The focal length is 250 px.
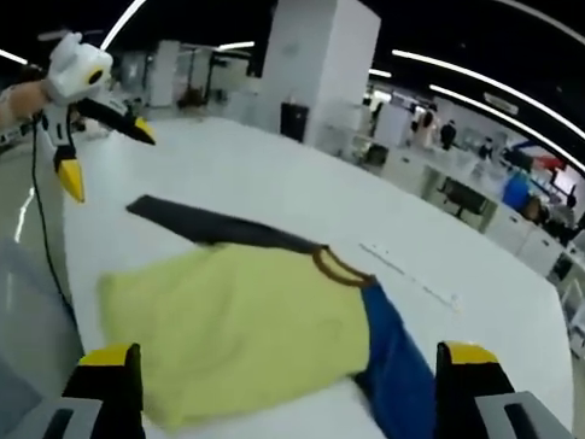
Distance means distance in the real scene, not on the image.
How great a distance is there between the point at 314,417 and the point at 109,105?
1.557 ft

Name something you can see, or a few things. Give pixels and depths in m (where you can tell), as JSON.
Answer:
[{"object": "cable", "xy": [48, 255]}, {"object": "black sleeve", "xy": [196, 224], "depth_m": 0.518}, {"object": "white pillar", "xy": [316, 65], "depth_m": 2.611}]

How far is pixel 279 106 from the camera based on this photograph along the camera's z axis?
310.5cm

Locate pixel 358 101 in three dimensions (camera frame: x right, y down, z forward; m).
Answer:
(0.926, -1.653, 3.230)

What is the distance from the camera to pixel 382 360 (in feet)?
0.997

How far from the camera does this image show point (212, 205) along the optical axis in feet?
1.992

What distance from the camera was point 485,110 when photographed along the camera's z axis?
5.547 m

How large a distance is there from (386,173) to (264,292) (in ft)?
7.548

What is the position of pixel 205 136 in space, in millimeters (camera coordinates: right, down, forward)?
(-451, -438, 1240)

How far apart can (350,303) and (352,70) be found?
3320 millimetres

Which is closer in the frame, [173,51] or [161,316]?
[161,316]

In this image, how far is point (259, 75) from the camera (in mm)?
3241

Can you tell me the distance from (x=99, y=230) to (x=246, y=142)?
2.997 feet

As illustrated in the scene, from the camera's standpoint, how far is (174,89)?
617.5 cm

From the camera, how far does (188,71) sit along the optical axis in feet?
20.249

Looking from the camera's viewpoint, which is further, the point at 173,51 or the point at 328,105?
the point at 173,51

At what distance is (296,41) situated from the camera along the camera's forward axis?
8.817ft

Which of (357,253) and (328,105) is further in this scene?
(328,105)
